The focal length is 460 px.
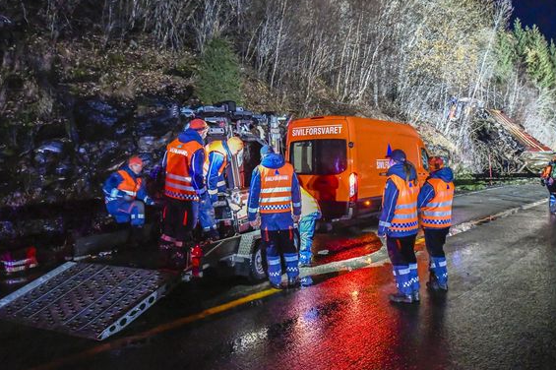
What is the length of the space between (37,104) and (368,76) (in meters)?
21.2

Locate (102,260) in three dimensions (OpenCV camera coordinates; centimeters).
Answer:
(-274, 118, 737)

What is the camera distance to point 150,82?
1609cm

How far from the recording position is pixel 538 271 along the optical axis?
23.4 ft

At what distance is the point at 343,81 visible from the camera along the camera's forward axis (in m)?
30.1

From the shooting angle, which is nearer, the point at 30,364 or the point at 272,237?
the point at 30,364

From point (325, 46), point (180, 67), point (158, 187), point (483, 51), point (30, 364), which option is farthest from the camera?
point (483, 51)

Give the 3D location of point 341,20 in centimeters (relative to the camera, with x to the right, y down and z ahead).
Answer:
(371, -955, 2652)

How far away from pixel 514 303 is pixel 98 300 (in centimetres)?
491

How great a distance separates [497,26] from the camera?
1462 inches

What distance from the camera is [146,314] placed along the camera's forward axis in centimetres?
525

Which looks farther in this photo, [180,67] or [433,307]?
[180,67]

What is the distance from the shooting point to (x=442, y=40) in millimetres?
32277

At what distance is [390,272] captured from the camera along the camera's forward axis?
7.09 meters

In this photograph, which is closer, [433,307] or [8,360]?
[8,360]

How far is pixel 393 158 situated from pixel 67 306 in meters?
4.06

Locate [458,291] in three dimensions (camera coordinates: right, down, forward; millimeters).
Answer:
(2425, 1437, 6154)

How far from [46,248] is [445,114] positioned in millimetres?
32927

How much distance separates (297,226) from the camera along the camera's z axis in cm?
699

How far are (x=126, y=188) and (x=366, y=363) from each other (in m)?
5.62

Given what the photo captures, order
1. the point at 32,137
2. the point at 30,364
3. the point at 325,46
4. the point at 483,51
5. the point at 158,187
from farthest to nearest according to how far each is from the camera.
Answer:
1. the point at 483,51
2. the point at 325,46
3. the point at 32,137
4. the point at 158,187
5. the point at 30,364

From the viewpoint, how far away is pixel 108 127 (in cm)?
1278

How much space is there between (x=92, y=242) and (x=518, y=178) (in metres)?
27.2
